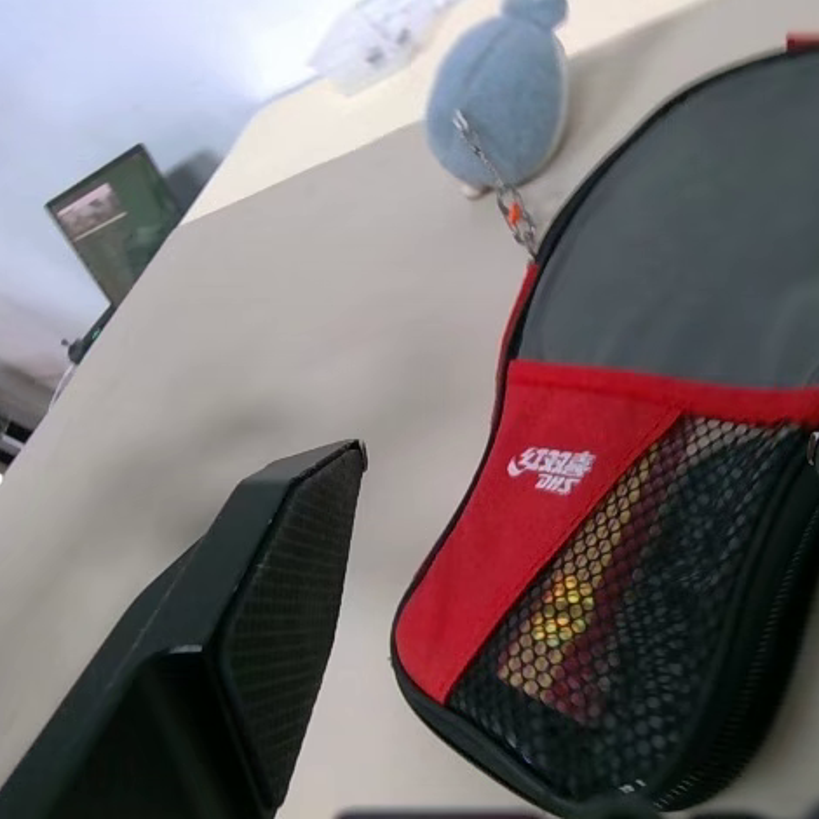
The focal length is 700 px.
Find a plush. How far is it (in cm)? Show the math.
Position in the image: (500, 74)
Edges: (433, 92), (567, 92)
Apparent span = 567 − 433 = 134 px
Real span ≈ 7.0 cm
Depth = focal length × real span ÷ apparent span = 700 × 7.0 ÷ 134 = 36.6 cm
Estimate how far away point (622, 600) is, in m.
0.184
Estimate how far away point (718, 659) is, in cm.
16.2
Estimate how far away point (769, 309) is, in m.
0.226
